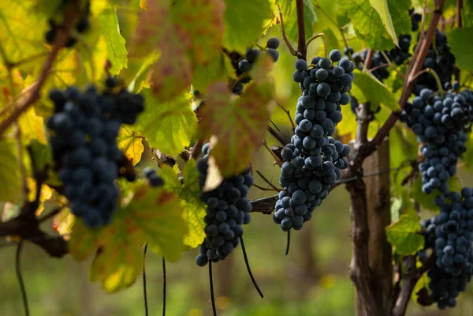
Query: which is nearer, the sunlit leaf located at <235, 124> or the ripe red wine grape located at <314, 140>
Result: the sunlit leaf
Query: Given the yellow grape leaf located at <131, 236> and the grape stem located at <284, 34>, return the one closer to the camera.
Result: the yellow grape leaf
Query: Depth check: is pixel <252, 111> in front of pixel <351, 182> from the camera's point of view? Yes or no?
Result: yes
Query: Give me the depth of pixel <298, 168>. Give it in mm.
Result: 790 millimeters
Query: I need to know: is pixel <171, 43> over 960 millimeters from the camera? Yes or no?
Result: no
